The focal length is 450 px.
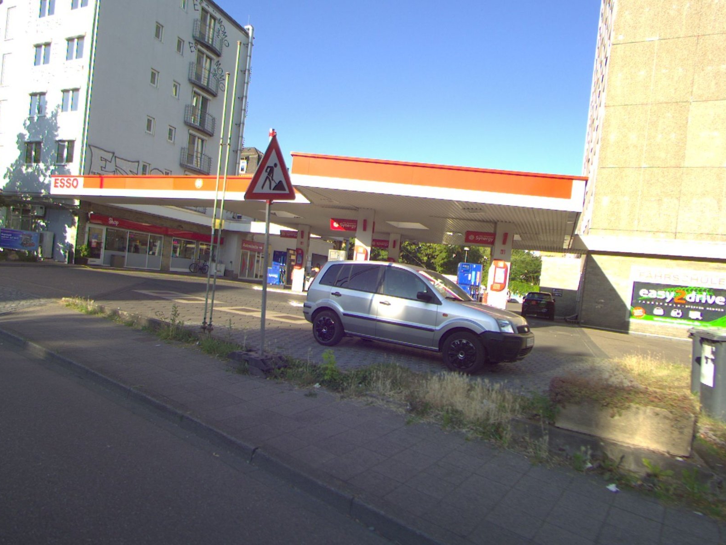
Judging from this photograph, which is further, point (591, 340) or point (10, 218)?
point (10, 218)

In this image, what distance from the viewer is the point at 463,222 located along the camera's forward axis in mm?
16880

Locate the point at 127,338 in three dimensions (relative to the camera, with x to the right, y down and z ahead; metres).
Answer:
(-4.01, 1.07, 7.40)

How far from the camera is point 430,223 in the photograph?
59.6ft

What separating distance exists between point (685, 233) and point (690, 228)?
0.90 feet

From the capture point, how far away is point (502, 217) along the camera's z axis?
14836 millimetres

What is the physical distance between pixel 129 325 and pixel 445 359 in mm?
5915

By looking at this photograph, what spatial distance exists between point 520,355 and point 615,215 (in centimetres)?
1775

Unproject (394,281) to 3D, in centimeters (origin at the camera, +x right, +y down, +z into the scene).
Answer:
(57, 16, 828)

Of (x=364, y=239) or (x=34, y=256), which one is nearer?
(x=364, y=239)

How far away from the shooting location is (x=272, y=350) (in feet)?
23.1

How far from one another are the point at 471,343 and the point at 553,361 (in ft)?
11.1

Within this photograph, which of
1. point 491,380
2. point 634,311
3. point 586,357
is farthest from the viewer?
point 634,311

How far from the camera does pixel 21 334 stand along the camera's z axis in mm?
6779

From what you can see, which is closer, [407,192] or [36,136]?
[407,192]

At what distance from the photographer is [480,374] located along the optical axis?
676cm

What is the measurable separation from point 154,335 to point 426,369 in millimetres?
4722

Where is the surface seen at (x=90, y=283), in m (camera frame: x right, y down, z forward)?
(-10.01, 0.39, 15.97)

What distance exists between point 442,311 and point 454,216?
9457 mm

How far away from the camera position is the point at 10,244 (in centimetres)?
2093

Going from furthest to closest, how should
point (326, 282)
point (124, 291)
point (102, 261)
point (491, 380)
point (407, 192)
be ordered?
point (102, 261)
point (124, 291)
point (407, 192)
point (326, 282)
point (491, 380)

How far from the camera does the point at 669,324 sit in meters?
20.2

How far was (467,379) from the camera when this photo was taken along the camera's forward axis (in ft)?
20.3
